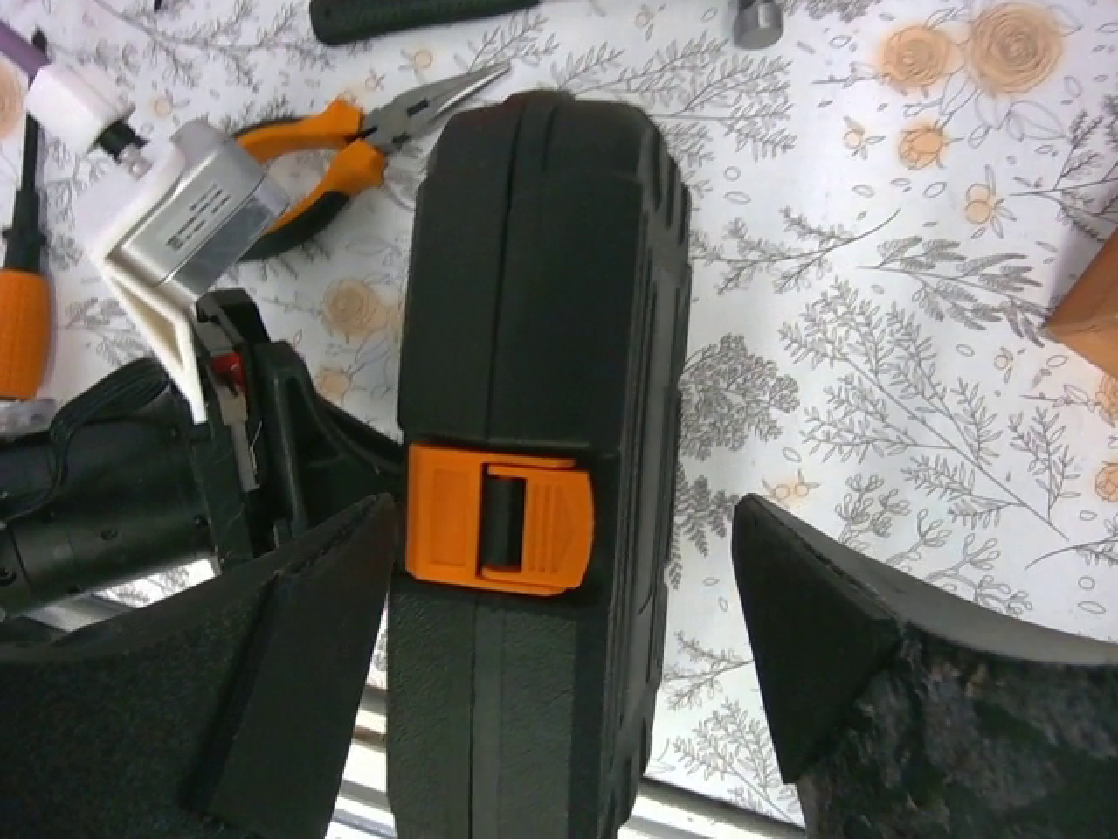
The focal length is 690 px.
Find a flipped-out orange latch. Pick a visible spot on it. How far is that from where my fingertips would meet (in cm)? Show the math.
Where the fingertips would meet: at (562, 513), depth ≈ 14.9 cm
Flipped-out orange latch: at (545, 499), depth ≈ 17.8 cm
Ahead = object depth − fingertip depth = 17.8 − 14.9 = 2.9 cm
Right of the fingertips ≈ -0.4 cm
Down from the fingertips ≈ 0.0 cm
Total distance = √(ahead² + right² + down²) = √(2.9² + (-0.4)² + 0.0²) = 2.9 cm
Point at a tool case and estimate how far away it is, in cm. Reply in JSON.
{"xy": [549, 287], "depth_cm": 18.0}
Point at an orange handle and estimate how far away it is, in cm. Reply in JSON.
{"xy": [25, 296], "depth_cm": 33.7}
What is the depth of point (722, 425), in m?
0.318
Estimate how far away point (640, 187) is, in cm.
18.1
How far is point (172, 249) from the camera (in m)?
0.169
